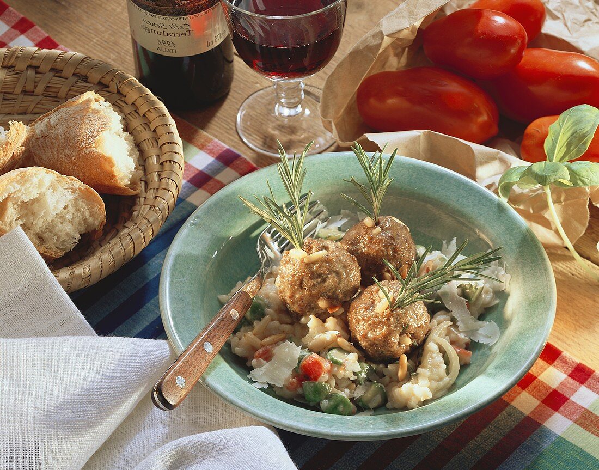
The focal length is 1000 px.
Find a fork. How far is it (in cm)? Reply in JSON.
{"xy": [227, 318], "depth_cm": 56.5}
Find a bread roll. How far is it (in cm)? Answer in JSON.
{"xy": [86, 145], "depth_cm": 63.6}
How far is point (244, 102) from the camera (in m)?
0.81
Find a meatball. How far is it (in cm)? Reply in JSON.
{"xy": [317, 278], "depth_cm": 56.9}
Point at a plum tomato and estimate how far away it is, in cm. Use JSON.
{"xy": [427, 104], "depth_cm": 71.8}
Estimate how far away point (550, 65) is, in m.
0.73
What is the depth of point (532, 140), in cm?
70.0
